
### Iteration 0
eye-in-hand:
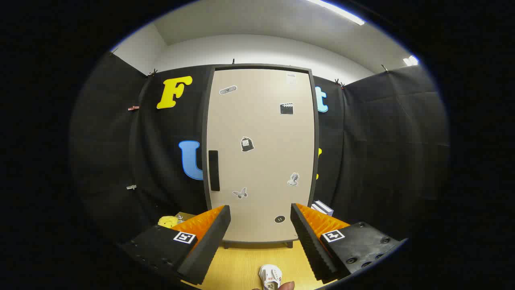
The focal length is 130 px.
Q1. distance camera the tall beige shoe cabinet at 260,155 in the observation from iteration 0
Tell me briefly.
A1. About 40.3 cm.


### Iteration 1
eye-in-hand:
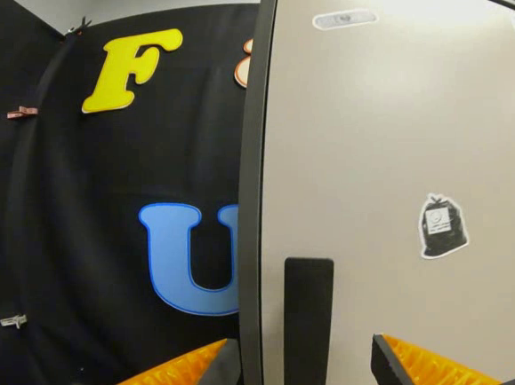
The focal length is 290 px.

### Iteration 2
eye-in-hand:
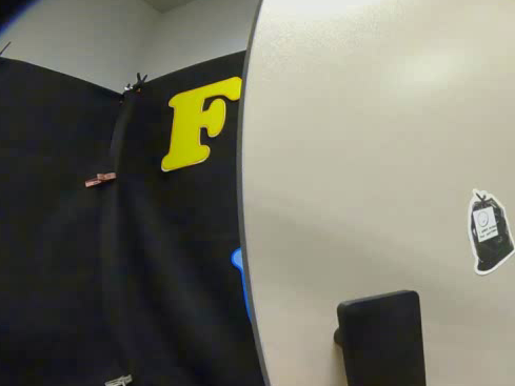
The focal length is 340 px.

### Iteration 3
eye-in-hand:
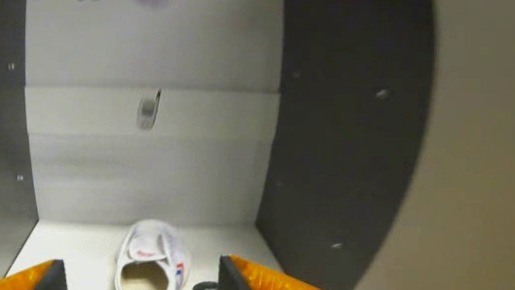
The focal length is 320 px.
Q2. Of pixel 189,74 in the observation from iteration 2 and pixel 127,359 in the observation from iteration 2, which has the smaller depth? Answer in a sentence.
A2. Pixel 127,359 in the observation from iteration 2 is the nearer one.

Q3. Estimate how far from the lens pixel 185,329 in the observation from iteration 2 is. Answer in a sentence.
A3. It's about 84.6 cm away.

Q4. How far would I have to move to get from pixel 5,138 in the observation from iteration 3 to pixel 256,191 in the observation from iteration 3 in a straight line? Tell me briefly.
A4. 36.0 cm or so.

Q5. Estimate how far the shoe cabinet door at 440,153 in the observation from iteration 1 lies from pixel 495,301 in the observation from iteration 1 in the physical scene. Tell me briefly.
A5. Close to 15.2 cm.

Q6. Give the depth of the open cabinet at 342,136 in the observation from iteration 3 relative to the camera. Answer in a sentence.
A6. It's roughly 29.9 cm from the lens.

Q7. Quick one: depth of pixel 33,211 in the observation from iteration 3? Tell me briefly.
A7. Looks like 36.0 cm.

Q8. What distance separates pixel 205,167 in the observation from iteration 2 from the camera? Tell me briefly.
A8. 91.1 cm or so.

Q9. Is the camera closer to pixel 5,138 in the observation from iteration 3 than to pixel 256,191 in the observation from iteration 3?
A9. yep

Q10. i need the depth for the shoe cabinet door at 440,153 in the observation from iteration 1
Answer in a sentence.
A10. The shoe cabinet door at 440,153 in the observation from iteration 1 sits about 18.6 cm away.

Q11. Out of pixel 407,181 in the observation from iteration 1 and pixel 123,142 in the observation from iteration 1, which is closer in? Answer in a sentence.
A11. That would be pixel 407,181 in the observation from iteration 1.

